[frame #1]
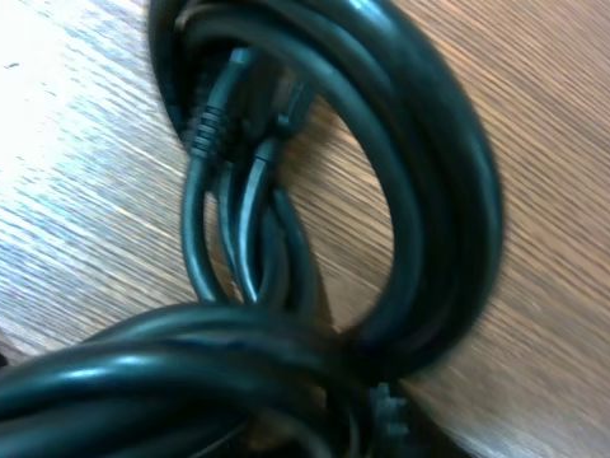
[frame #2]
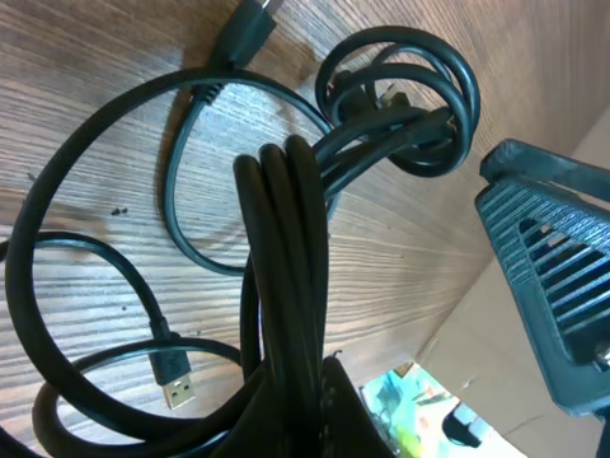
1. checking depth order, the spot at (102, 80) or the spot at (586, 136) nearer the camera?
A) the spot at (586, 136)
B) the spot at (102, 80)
B
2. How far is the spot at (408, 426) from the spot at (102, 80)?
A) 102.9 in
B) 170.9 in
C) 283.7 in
A
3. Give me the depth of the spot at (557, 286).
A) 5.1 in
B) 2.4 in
A
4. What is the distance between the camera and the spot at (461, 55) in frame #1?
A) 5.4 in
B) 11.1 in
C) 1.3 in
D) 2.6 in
A
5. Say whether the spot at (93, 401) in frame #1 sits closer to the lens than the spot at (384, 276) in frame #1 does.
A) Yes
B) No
A
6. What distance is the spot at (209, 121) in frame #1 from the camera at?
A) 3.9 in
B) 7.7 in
A
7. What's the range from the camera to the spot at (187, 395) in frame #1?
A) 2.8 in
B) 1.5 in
A
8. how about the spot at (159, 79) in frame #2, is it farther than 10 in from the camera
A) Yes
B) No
B
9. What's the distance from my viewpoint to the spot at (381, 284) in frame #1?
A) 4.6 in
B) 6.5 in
A
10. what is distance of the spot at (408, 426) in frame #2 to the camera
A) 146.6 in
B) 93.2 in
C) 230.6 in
B
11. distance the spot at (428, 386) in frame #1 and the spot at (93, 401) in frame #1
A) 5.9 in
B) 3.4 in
B
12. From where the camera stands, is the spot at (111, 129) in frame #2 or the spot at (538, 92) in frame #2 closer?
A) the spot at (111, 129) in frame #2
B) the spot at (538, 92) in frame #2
A
